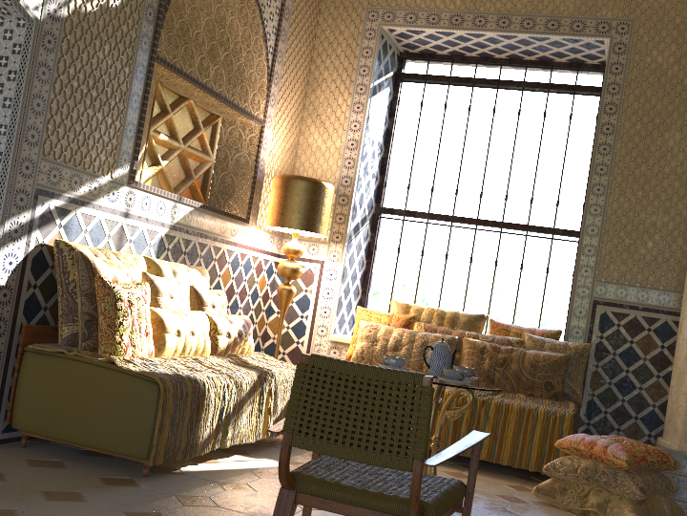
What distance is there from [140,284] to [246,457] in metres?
1.78

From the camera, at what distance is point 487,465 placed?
8.83 metres

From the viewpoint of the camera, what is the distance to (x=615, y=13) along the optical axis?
385 inches

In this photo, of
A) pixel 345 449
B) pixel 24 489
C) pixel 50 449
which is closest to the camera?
pixel 345 449

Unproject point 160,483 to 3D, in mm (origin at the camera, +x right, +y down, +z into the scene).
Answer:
(-1285, 1582, 5950)

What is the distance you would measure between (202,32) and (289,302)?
3.20 meters

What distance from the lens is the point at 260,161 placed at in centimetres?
995

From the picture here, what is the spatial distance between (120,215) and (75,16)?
5.64 ft

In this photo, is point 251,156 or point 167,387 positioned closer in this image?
point 167,387

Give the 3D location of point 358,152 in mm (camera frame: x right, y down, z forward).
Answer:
(187, -1320, 10620)

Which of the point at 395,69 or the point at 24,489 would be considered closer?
the point at 24,489

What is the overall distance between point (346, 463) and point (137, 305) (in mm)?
2941

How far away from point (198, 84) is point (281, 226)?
1959 millimetres

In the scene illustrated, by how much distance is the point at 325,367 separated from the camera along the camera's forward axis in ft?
12.1

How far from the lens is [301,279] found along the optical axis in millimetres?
10694

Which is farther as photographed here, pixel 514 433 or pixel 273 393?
pixel 514 433

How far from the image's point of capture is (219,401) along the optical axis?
22.1ft

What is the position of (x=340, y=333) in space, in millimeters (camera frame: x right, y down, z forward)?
(-42, 961, 10809)

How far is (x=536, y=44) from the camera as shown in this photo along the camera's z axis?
34.1 ft

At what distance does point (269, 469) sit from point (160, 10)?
162 inches

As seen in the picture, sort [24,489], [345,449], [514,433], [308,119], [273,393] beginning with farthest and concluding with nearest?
[308,119] → [514,433] → [273,393] → [24,489] → [345,449]

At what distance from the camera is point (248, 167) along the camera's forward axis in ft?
32.0

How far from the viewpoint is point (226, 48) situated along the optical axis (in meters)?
8.84
